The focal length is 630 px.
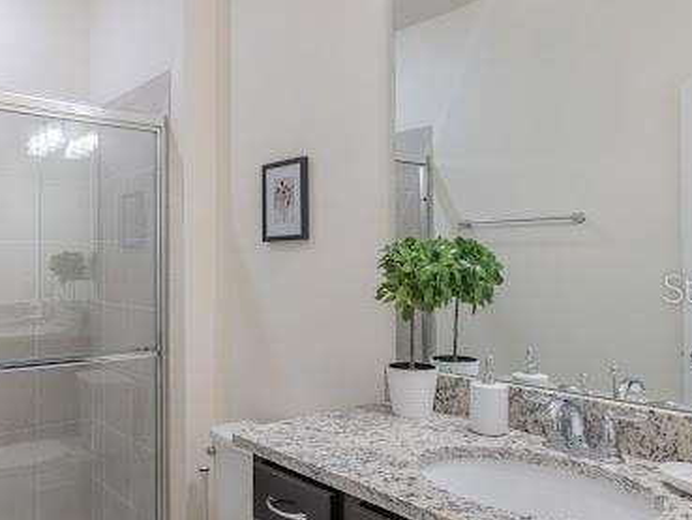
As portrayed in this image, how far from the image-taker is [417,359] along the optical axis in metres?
1.78

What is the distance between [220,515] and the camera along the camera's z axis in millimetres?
2080

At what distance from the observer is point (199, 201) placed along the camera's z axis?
2446 millimetres

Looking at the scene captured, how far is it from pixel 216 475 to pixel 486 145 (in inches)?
54.0

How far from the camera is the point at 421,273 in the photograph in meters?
1.62

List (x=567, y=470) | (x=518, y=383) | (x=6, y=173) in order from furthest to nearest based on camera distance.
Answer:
1. (x=6, y=173)
2. (x=518, y=383)
3. (x=567, y=470)

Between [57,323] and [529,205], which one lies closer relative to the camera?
[529,205]

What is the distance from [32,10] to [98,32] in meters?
0.31

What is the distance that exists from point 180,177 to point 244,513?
128 centimetres

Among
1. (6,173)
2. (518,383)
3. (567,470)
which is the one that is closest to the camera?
(567,470)

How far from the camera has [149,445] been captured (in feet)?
8.10

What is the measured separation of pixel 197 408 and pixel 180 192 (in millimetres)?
854

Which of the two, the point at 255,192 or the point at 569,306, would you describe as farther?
the point at 255,192

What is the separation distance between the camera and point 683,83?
139 centimetres

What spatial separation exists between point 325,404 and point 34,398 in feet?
3.77

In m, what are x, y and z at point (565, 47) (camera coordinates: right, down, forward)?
(0.49, -0.48, 1.56)

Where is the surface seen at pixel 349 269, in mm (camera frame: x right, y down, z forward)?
(4, 31, 1952)

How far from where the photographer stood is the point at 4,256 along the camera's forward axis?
211 cm

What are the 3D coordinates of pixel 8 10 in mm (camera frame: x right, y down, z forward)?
(-1536, -1137, 2728)

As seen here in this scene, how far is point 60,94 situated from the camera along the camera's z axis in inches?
115

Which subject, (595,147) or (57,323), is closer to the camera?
(595,147)

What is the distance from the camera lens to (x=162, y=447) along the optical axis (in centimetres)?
247

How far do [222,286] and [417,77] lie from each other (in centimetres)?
112
